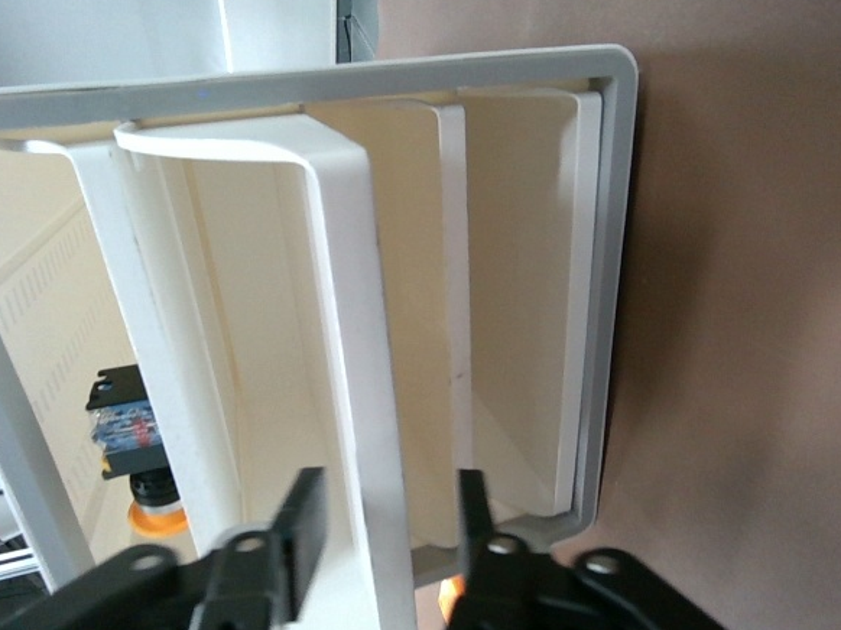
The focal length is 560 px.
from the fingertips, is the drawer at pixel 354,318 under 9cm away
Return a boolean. True
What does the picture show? A black two-fingered gripper is in front of a grey-framed unit with white, open-topped drawers or bins, and a small device with an orange round part sits at the left.
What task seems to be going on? A gripper seems to be reaching toward a white drawer or bin, perhaps to open or close it.
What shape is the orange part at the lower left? It is round, like a ring or disc.
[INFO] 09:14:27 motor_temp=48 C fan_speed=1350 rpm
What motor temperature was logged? The logged motor temperature was 48 C.
